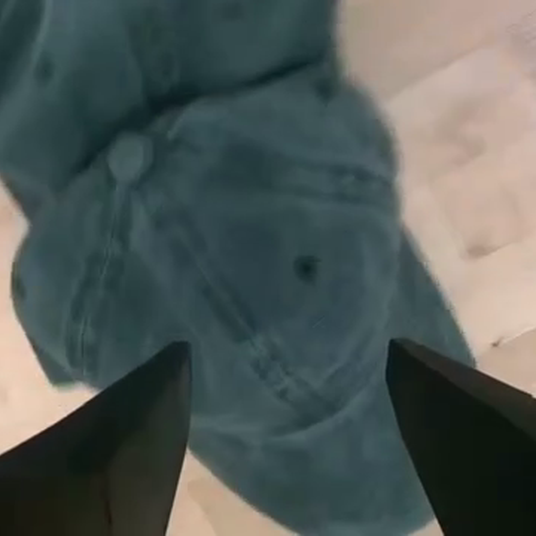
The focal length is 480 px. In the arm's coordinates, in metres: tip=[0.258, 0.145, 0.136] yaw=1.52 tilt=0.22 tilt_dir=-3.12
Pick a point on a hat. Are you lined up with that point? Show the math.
Hat: pixel (250, 283)
Going straight down, the gripper lands at: (272, 309)
Error right in the image ≈ -0.007 m
Error up in the image ≈ 0.009 m
Image right, in the arm's axes = (cos(yaw), sin(yaw)) = (cos(1.52), sin(1.52)) = (0.051, 0.999)
Image up, in the arm's axes = (-sin(yaw), cos(yaw)) = (-0.999, 0.051)
Move = error right · image right + error up · image up = -0.007 · (0.051, 0.999) + 0.009 · (-0.999, 0.051) = (-0.009, -0.007) m
Target = tip + move = (0.258, 0.145) + (-0.009, -0.007) = (0.249, 0.138) m
Length of the move = √((-0.009)² + (-0.007)²) = 0.011 m
Lined up (within 0.02 m)? 0.011 < 0.02, so yes
